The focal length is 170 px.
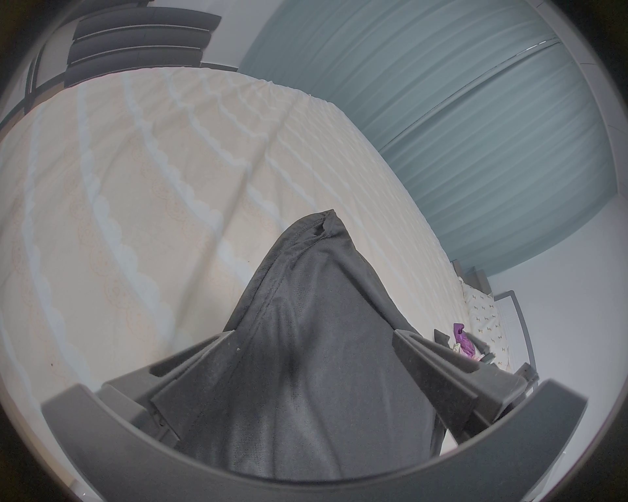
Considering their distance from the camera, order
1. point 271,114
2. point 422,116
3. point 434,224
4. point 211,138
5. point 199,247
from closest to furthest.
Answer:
point 199,247 < point 211,138 < point 271,114 < point 422,116 < point 434,224

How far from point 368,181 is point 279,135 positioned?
0.314 metres

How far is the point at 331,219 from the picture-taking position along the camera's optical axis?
0.775 ft

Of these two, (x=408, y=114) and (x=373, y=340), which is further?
(x=408, y=114)

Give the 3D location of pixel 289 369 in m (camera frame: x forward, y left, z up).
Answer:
(0.127, 0.021, -0.102)

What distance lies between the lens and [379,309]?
0.789 feet

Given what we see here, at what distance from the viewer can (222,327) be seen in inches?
4.49

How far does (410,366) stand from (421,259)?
0.572 m

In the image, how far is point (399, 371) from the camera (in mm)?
215

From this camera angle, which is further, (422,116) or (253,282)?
(422,116)

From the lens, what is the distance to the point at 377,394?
0.574 ft

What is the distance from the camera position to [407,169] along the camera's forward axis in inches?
46.00

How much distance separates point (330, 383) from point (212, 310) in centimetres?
13.4

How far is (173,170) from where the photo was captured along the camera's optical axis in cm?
13.4

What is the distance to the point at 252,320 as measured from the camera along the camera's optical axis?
5.05 inches

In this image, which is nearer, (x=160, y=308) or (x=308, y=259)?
(x=160, y=308)

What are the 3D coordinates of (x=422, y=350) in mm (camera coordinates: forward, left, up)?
(62, -49, -45)

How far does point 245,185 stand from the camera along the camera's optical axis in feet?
0.595

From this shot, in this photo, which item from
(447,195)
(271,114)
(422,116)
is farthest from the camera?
(447,195)

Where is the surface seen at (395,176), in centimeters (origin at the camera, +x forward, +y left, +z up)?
(93.7, -50.8, 46.0)

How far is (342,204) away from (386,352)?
26.2cm

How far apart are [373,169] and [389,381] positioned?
67.5cm

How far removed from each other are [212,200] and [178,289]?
0.091 meters
